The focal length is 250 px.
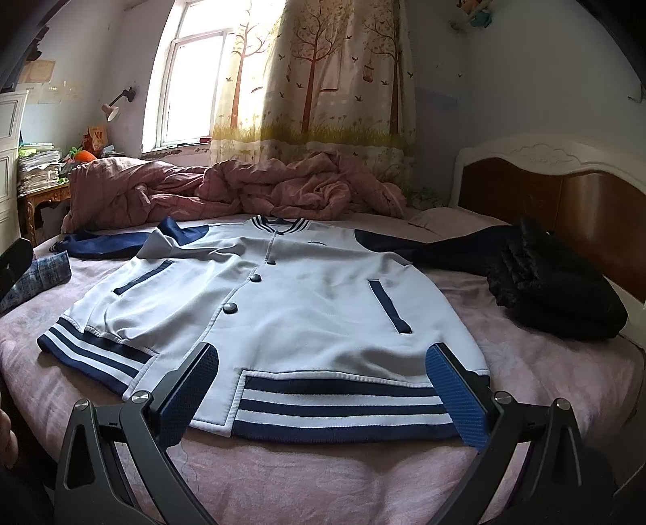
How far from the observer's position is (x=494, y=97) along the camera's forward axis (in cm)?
89.8

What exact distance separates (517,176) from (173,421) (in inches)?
52.16

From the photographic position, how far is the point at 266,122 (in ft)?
3.847

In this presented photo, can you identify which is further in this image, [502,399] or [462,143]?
[462,143]

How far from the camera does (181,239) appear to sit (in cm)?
55.8

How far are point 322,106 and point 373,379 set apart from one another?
143.2 cm

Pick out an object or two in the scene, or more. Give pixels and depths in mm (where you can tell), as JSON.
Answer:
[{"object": "bed", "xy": [323, 476], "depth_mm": 121}, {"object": "crumpled quilt", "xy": [242, 189], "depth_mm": 912}, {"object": "curtain", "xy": [318, 81], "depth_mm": 1173}, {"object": "jacket", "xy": [274, 306], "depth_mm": 295}, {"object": "window", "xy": [189, 76]}, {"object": "folded dark garment", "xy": [553, 291]}]

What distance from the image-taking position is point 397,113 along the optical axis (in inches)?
44.32

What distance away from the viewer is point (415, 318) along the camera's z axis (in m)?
0.273

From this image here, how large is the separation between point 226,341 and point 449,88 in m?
1.859

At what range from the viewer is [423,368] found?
197 millimetres

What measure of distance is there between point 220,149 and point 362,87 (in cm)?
86.9

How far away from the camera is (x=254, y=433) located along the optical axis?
14.3 centimetres

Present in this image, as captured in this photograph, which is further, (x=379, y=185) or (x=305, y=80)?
(x=305, y=80)

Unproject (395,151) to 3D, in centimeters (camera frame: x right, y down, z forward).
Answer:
(40.2, -65.0, 119.5)

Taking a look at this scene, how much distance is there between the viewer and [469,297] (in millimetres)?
388

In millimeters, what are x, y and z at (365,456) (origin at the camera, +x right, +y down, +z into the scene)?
(31, 129, 136)
